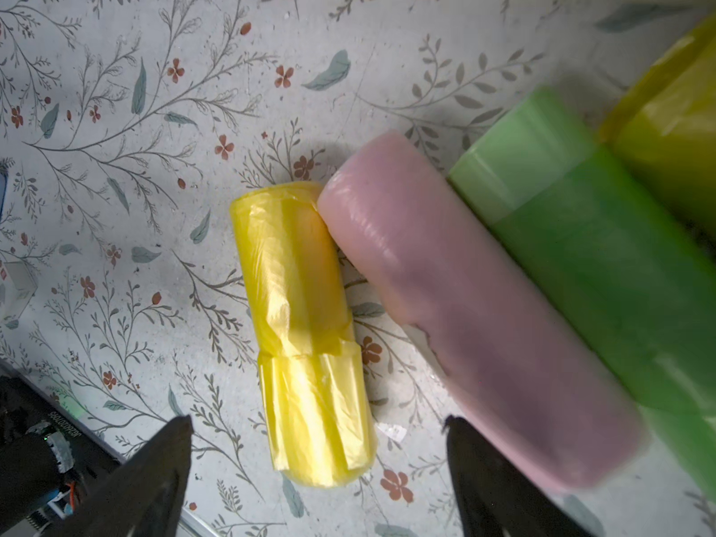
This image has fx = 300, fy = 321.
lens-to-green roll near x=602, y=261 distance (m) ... 0.111
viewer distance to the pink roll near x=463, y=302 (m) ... 0.118
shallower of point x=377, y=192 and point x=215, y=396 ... point x=377, y=192
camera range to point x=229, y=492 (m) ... 0.215
